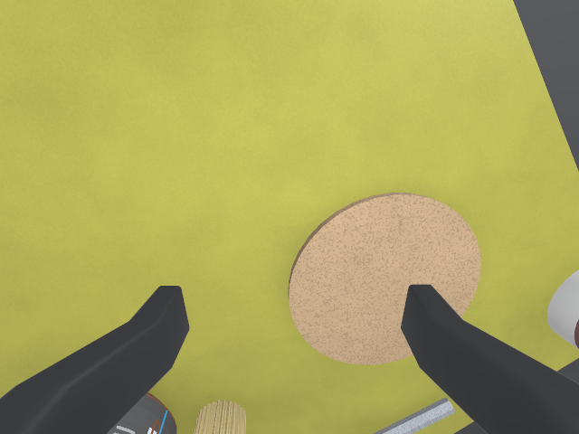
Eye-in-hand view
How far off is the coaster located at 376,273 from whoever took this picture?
About 13.4 centimeters from the camera.
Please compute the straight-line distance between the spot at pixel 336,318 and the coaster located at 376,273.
I'd say 3.1 centimeters.
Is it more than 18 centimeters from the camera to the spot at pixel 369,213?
No
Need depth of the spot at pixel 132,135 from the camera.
Roughly 10.5 centimeters.
